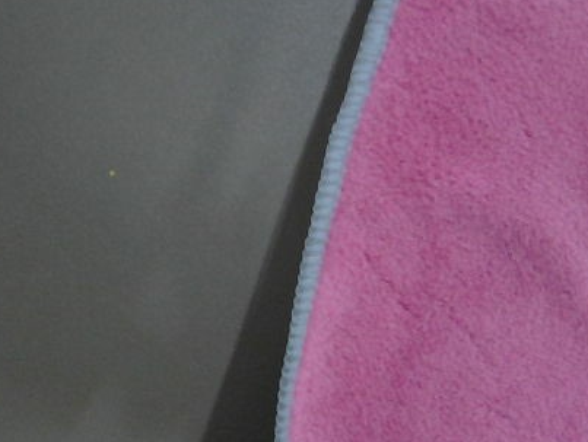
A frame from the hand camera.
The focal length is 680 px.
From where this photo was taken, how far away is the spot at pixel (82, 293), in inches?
6.1 inches

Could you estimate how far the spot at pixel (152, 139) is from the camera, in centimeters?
16.0 centimeters

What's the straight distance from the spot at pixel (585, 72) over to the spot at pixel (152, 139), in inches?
5.2 inches

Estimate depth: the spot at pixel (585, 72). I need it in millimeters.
210 millimeters

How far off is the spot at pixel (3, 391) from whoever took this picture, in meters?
0.148 meters

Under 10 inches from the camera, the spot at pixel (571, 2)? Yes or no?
yes

